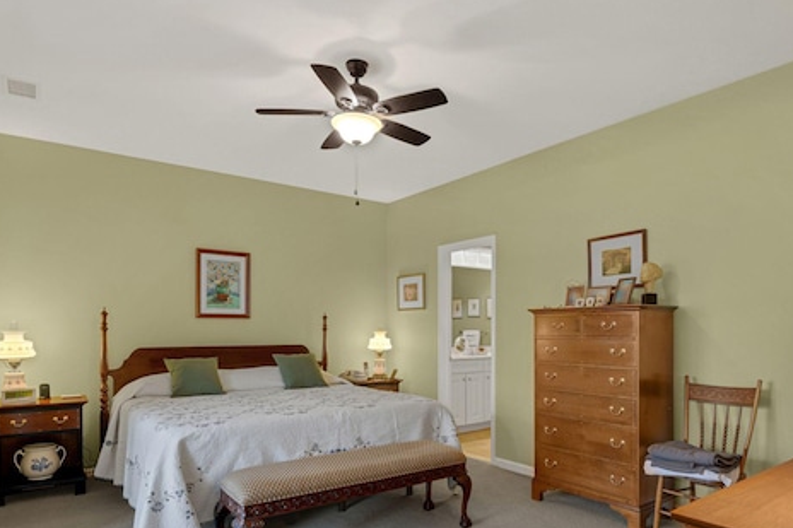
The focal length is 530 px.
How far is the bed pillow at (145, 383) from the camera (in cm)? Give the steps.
Edge pixels: (124, 387), (170, 386)
True span ~ 39.3 cm
Apparent span = sqrt((170 - 124)**2 + (387 - 386)**2) = 46 px
Distance = focal length * true span / apparent span = 530 * 39.3 / 46 = 452.8 cm
